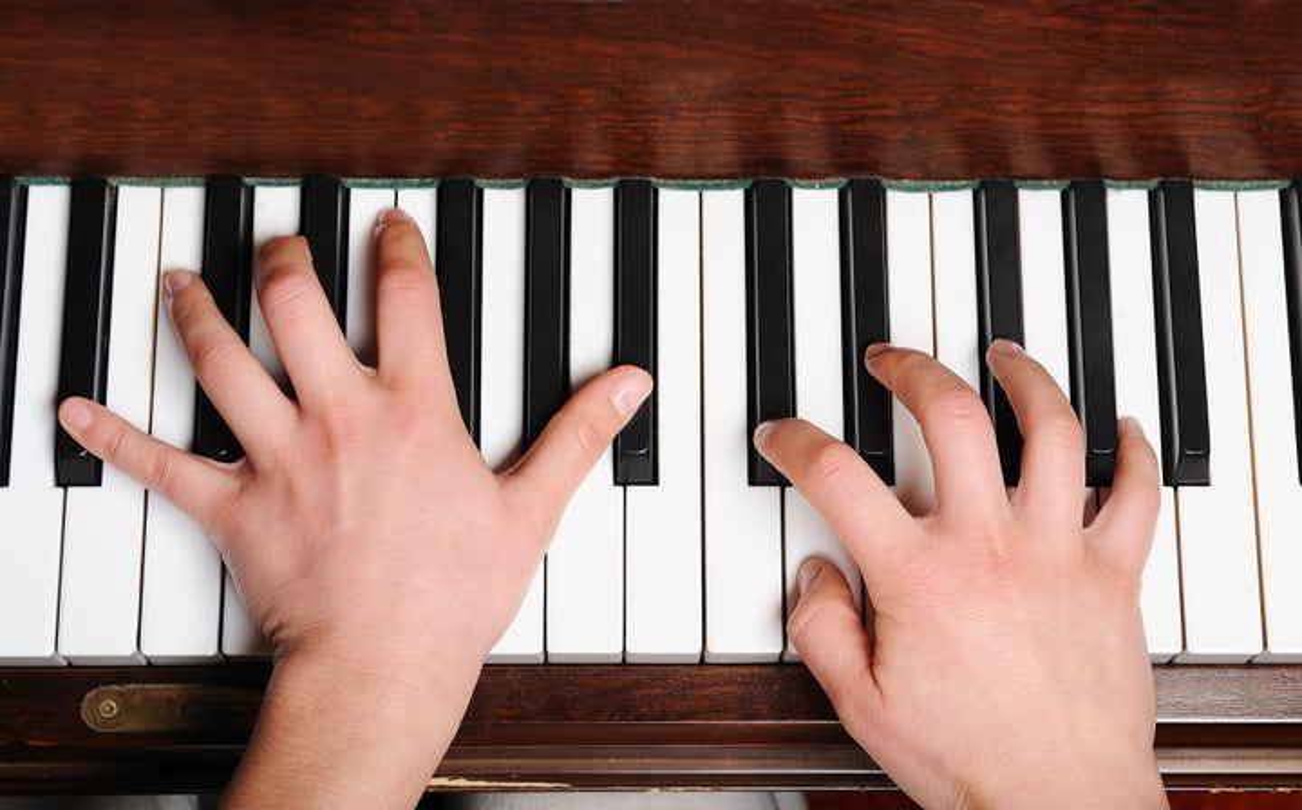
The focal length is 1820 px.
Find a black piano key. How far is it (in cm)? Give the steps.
Position in the image: (87, 319)
Opposite edges: (73, 485), (94, 178)
Apparent size = √((94 − 73)² + (485 − 178)²) = 308 px
Physical size ≈ 9.5 cm
Distance from the camera = focal length × physical size ÷ apparent size = 1820 × 9.5 ÷ 308 = 56.1 cm
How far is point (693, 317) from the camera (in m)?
0.566
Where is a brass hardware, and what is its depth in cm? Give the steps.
Position in the image: (170, 709)
Opposite edges: (82, 709), (257, 709)
Apparent size = 257 − 82 = 175 px
Physical size ≈ 5.3 cm
Distance from the camera = focal length × physical size ÷ apparent size = 1820 × 5.3 ÷ 175 = 55.1 cm
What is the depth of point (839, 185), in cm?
57.5
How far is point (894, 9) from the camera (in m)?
0.509
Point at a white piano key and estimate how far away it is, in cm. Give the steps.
Position in the image: (116, 494)
Opposite edges: (94, 660), (145, 187)
Apparent size = √((145 − 94)² + (660 − 187)²) = 476 px
Physical size ≈ 14.5 cm
Distance from the camera = focal length × physical size ÷ apparent size = 1820 × 14.5 ÷ 476 = 55.4 cm
